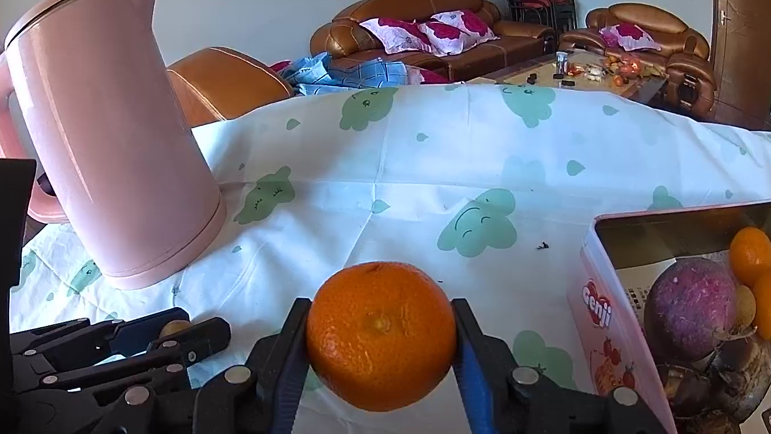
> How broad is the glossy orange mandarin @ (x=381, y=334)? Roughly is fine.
4 centimeters
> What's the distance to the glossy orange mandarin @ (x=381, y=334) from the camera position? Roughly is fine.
9 centimeters
